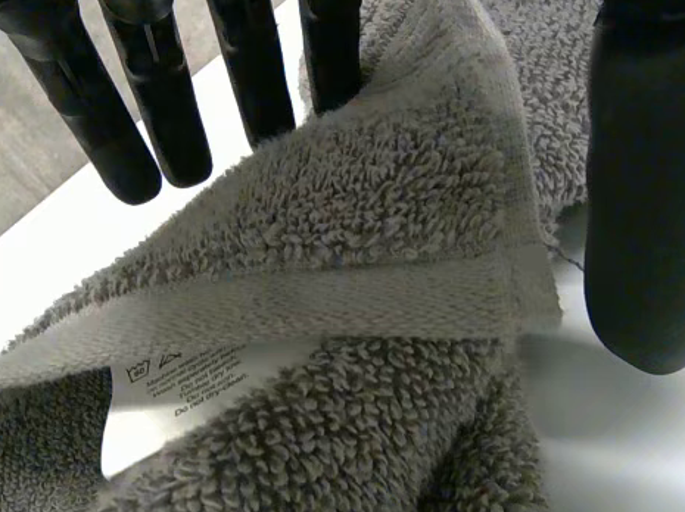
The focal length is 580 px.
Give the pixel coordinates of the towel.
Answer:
[348,287]

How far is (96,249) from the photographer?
44.9cm

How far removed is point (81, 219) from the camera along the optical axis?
497mm

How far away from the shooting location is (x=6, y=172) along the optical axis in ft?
1.822

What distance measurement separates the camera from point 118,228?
18.14 inches

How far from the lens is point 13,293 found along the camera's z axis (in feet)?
1.486

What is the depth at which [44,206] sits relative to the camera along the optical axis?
0.557 m

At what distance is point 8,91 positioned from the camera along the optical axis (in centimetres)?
54.9
